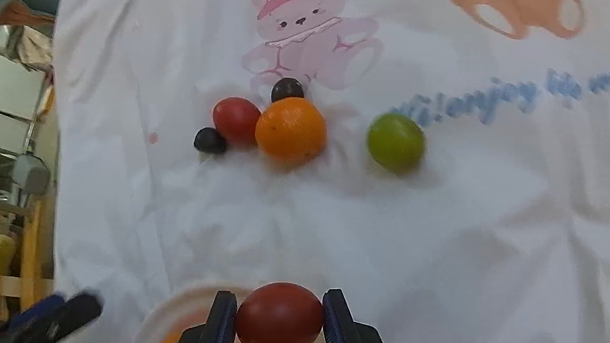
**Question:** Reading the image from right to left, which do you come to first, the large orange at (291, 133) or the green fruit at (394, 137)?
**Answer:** the green fruit

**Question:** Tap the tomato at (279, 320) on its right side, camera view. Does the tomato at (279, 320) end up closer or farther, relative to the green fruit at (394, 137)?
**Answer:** farther

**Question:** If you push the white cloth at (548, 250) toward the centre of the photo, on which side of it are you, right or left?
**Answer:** right

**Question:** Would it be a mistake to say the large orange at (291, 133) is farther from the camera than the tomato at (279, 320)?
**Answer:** no

